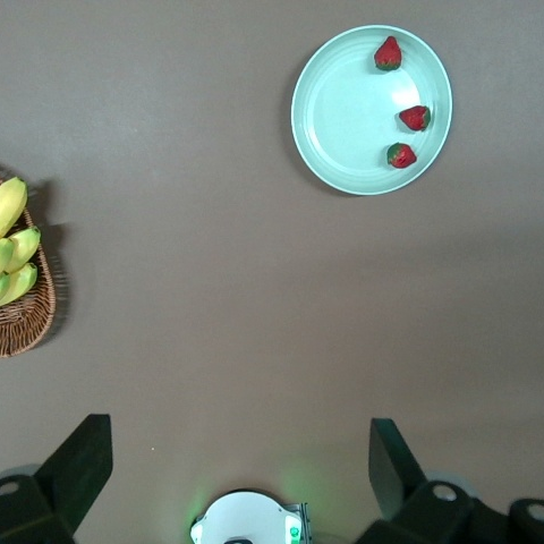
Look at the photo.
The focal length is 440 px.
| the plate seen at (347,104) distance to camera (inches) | 21.9 |
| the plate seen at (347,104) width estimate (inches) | 7.8 |
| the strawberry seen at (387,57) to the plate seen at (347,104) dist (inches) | 2.8 |
